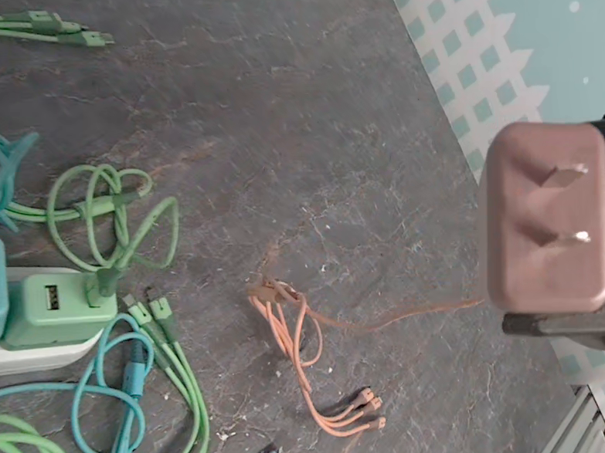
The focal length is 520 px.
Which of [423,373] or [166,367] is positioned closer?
[166,367]

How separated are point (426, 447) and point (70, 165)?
37.6 cm

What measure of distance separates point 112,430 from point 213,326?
0.306 ft

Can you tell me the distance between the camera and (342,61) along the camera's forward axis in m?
0.692

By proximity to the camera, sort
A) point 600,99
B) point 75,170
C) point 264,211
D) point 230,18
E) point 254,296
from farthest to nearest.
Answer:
point 600,99 > point 230,18 > point 264,211 > point 254,296 > point 75,170

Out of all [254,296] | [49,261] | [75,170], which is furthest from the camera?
[254,296]

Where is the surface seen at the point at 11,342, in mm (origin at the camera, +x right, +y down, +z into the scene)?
(-139, 56, 322)

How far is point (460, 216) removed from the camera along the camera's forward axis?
71.8 centimetres

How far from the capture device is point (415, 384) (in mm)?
529

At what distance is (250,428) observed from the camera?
0.417 meters

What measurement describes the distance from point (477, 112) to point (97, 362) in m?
0.668

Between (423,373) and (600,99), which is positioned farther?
(600,99)

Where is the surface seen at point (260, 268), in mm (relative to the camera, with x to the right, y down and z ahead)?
(-29, 34, 483)

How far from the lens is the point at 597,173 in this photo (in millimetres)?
103

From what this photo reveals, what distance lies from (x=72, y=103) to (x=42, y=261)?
120mm

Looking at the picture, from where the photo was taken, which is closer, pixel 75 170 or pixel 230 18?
pixel 75 170

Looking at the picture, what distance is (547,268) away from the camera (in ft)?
0.340

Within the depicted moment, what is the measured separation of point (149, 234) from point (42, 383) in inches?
4.65

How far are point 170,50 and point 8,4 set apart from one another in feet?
0.372

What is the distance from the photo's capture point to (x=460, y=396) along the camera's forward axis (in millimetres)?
560

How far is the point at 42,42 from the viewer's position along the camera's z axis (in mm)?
461

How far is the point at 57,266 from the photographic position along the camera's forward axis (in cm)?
39.8

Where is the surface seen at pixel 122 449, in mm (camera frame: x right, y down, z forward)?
(-100, 126, 355)
